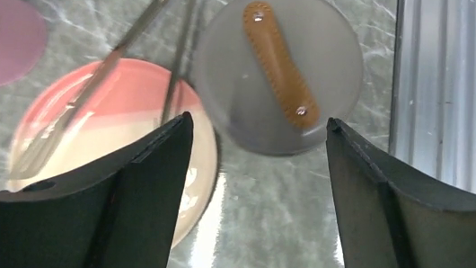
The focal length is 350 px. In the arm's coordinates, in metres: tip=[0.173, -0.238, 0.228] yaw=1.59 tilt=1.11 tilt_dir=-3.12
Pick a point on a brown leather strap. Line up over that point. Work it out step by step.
Brown leather strap: at (288, 84)
Where the gripper would land: (265, 135)
Gap right in the picture ~ 0.014 m
Gap up in the picture ~ 0.029 m
Picture right, in the arm's axes = (cos(yaw), sin(yaw)) = (cos(1.59), sin(1.59)) = (-0.019, 1.000)
Picture up, in the arm's axes = (-sin(yaw), cos(yaw)) = (-1.000, -0.019)
Move = gap right * picture right + gap up * picture up = 0.014 * (-0.019, 1.000) + 0.029 * (-1.000, -0.019) = (-0.029, 0.013) m
New position = tip + move = (0.173, -0.238) + (-0.029, 0.013) = (0.144, -0.225) m
Length of the move = sqrt((-0.029)**2 + 0.013**2) = 0.032 m
Lined up before moving (within 0.02 m)? 0.032 >= 0.02, so no
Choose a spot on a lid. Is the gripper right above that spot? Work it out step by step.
Lid: at (278, 67)
Where the gripper would land: (265, 135)
Gap right in the picture ~ 0.008 m
Gap up in the picture ~ 0.038 m
Picture right, in the arm's axes = (cos(yaw), sin(yaw)) = (cos(1.59), sin(1.59)) = (-0.019, 1.000)
Picture up, in the arm's axes = (-sin(yaw), cos(yaw)) = (-1.000, -0.019)
Move = gap right * picture right + gap up * picture up = 0.008 * (-0.019, 1.000) + 0.038 * (-1.000, -0.019) = (-0.038, 0.007) m
New position = tip + move = (0.173, -0.238) + (-0.038, 0.007) = (0.135, -0.231) m
Length of the move = sqrt((-0.038)**2 + 0.007**2) = 0.039 m
Lined up (within 0.02 m)? 0.039 >= 0.02, so no
